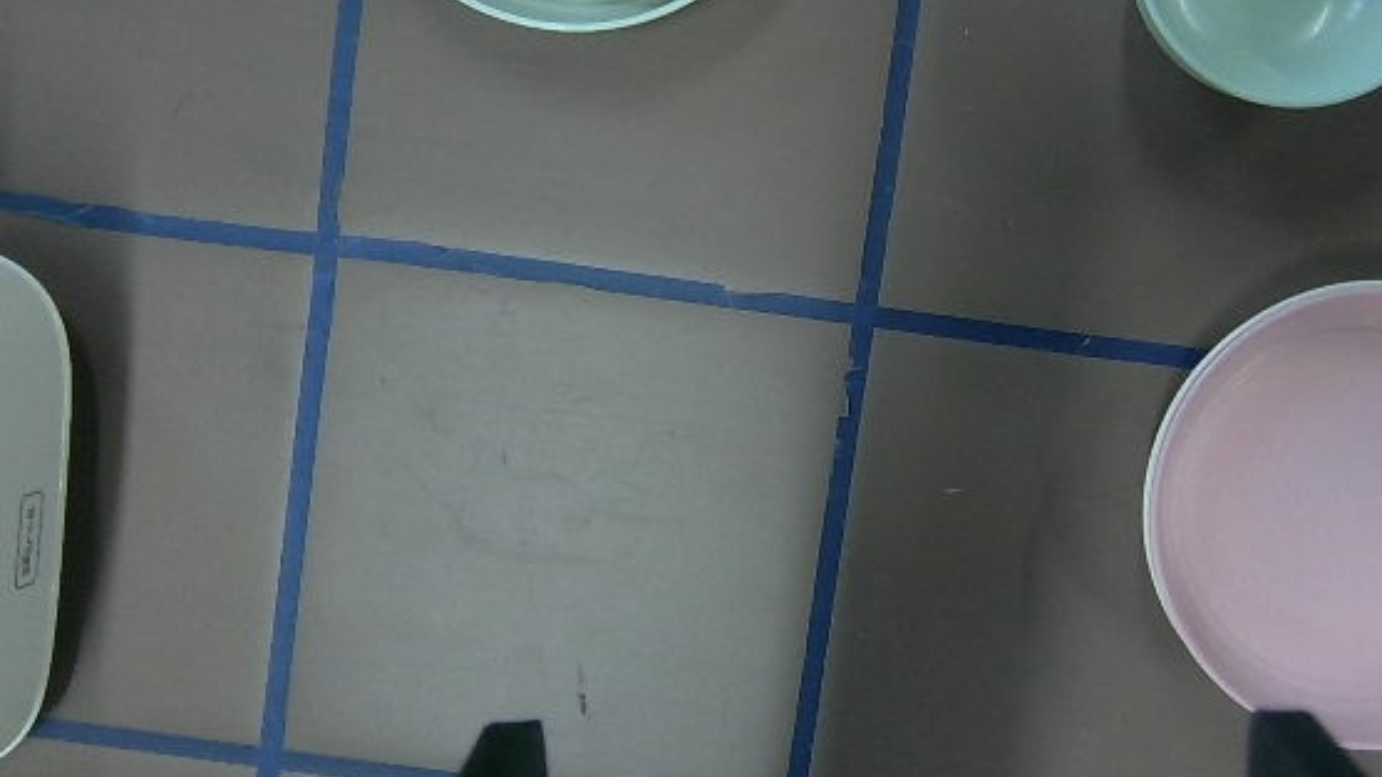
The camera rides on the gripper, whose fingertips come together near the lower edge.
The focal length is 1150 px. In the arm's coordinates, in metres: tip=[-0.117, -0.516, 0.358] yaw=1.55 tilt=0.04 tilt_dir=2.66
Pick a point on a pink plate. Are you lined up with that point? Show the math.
Pink plate: at (1370, 467)
Where the gripper would land: (813, 401)
Offset right in the picture ≈ 0.254 m
Offset up in the picture ≈ -0.033 m
Picture right, in the arm's axes = (cos(yaw), sin(yaw)) = (cos(1.55), sin(1.55)) = (0.021, 1.000)
Picture up, in the arm's axes = (-sin(yaw), cos(yaw)) = (-1.000, 0.021)
Move = offset right · picture right + offset up · picture up = 0.254 · (0.021, 1.000) + (-0.033) · (-1.000, 0.021) = (0.038, 0.253) m
Target = tip + move = (-0.117, -0.516) + (0.038, 0.253) = (-0.079, -0.263) m
Length of the move = √(0.038² + 0.253²) = 0.256 m
Lined up (within 0.02 m)? 0.256 ≥ 0.02, so no
